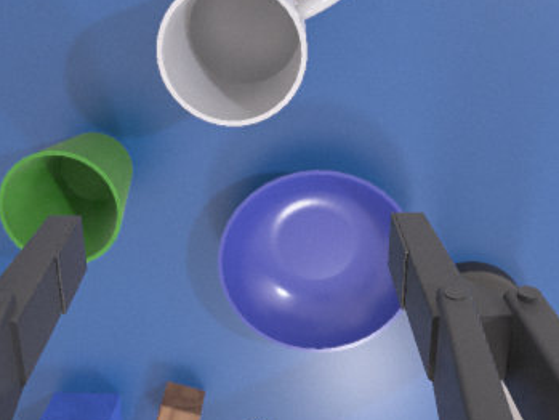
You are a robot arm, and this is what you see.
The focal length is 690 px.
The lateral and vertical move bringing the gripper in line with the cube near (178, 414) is 0.068 m left and 0.316 m down.
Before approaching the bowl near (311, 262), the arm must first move 0.041 m right and 0.193 m down.
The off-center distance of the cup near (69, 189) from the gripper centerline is 0.149 m left.
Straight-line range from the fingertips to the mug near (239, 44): 0.334 m.
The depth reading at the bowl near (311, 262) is 0.553 m.
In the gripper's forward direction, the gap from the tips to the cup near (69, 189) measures 0.330 m.
